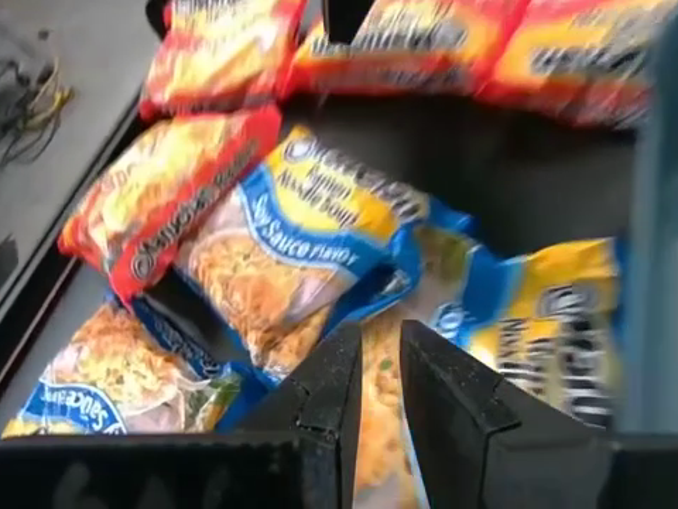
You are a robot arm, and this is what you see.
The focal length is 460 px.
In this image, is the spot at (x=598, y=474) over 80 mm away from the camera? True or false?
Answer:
false
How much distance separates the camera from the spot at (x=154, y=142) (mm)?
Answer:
That's 275 mm.
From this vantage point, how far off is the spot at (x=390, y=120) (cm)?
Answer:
That's 28.4 cm.
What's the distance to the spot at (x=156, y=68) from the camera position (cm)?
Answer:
35.8 cm or so.
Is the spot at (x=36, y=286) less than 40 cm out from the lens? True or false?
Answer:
true
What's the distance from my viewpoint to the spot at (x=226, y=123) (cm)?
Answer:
The camera is 26.1 cm from the spot at (x=226, y=123).
